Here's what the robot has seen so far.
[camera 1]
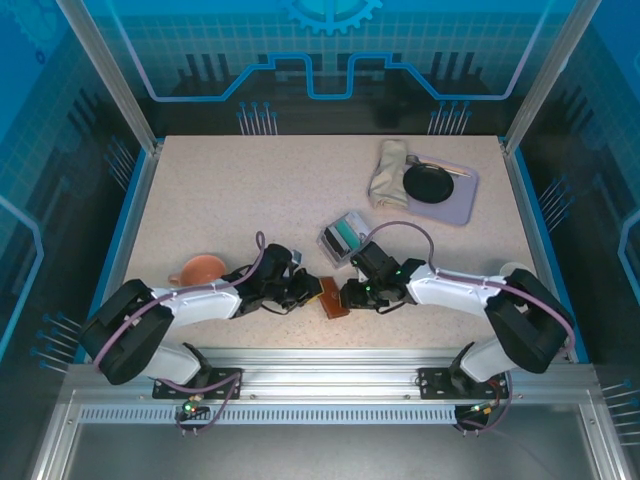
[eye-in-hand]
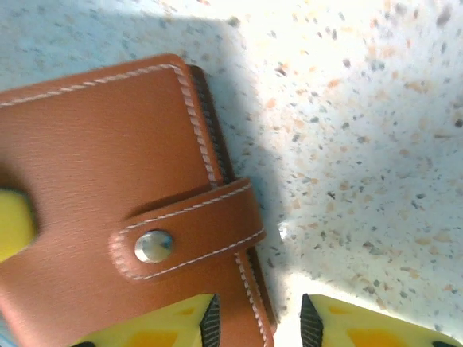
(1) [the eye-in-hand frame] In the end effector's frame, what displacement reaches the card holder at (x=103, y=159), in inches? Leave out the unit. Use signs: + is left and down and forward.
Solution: [1.8, -1.6, 0.6]
